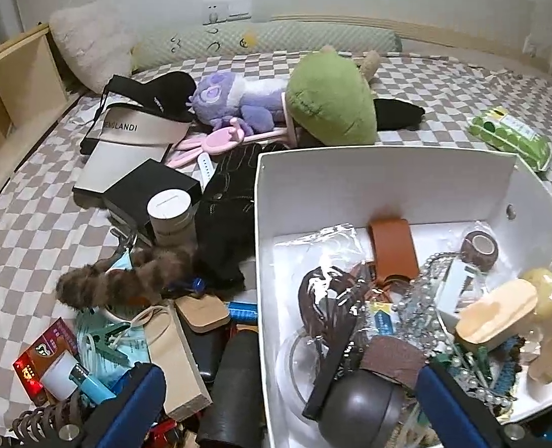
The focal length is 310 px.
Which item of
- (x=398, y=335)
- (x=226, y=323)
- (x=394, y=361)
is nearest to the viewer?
(x=394, y=361)

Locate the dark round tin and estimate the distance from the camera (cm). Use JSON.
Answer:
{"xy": [358, 417], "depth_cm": 14.0}

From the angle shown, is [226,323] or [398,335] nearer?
[398,335]

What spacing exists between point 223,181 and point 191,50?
2.270 feet

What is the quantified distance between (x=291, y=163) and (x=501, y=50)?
4.211 ft

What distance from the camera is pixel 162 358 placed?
0.214m

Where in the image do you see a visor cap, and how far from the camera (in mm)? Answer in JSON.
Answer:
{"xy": [135, 126], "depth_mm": 426}

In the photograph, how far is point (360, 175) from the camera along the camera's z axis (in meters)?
0.298

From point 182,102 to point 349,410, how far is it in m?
0.538

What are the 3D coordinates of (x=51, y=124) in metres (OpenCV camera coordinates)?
(-0.588, -0.293, 0.639)

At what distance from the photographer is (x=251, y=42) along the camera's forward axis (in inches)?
33.13

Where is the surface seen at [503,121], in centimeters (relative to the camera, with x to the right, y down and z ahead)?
(42.3, -21.9, 45.6)

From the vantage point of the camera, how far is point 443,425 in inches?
2.92

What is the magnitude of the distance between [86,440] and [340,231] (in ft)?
0.696

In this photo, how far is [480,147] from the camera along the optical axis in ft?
1.572

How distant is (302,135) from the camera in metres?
0.445

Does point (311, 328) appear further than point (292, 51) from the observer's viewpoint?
No

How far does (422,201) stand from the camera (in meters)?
0.320

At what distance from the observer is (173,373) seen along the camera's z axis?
0.656 ft
